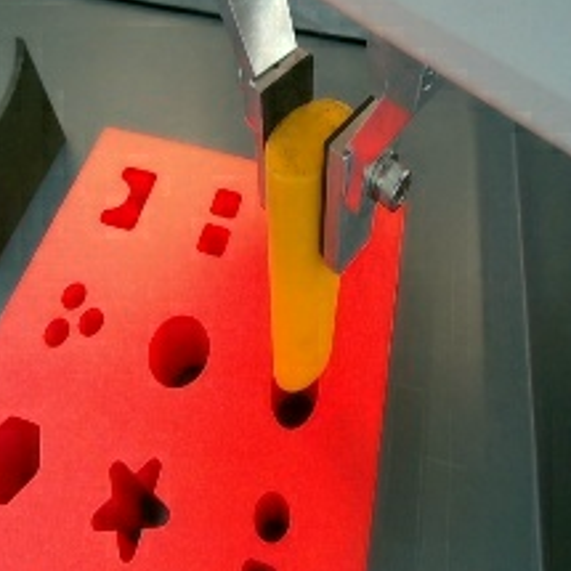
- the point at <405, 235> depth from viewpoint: 13.2 in
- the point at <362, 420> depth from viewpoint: 8.6 in
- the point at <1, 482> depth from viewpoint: 8.8 in
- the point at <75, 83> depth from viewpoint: 16.7 in
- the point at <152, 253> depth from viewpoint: 10.5 in
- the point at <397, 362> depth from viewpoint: 11.3 in
